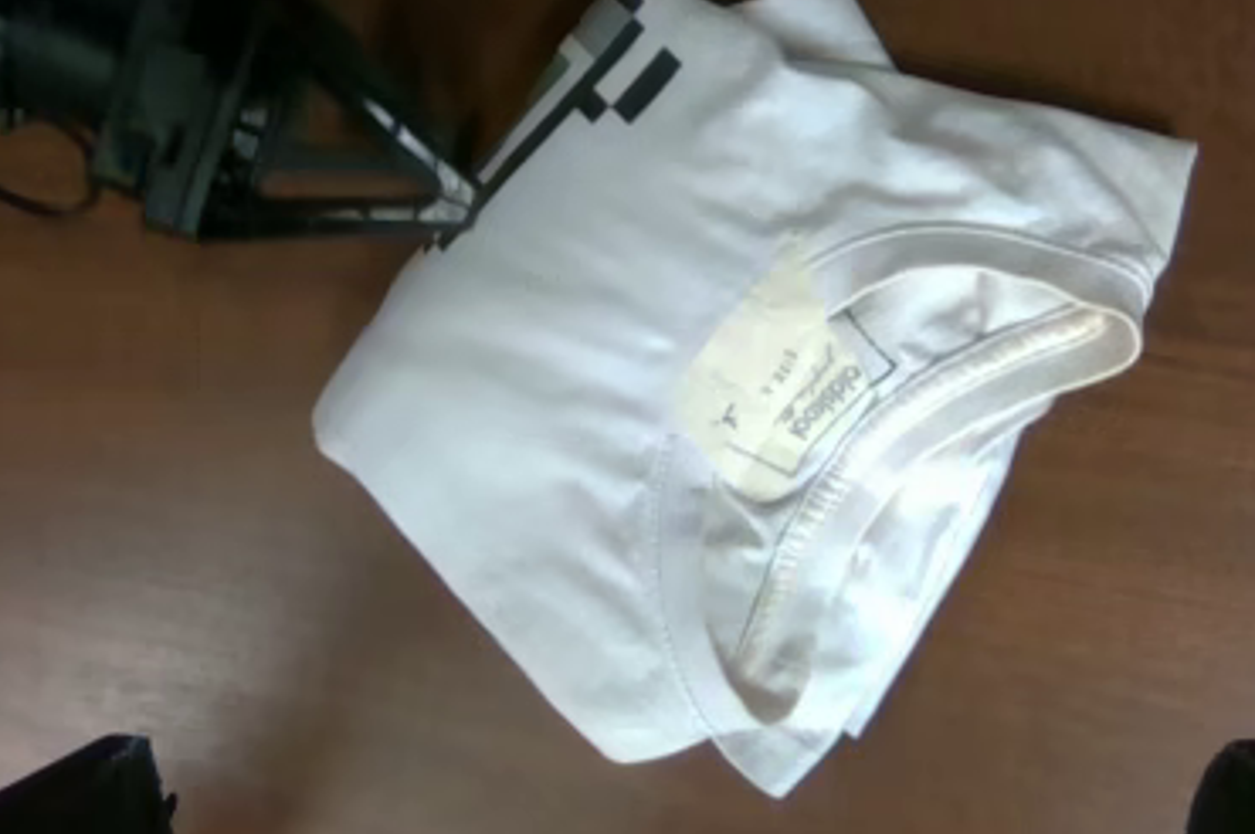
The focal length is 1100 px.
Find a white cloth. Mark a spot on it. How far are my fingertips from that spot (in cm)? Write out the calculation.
Where the fingertips would meet: pixel (676, 794), depth ≈ 9.5 cm
White cloth: pixel (683, 394), depth ≈ 35.2 cm
Ahead = object depth − fingertip depth = 35.2 − 9.5 = 25.7 cm
Right of the fingertips ≈ 0.2 cm
Down from the fingertips ≈ -3.3 cm
Total distance = √(ahead² + right² + down²) = √(25.7² + 0.2² + (-3.3)²) = 25.9 cm
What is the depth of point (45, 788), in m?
0.080
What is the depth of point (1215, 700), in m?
0.339
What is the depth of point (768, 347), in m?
0.341
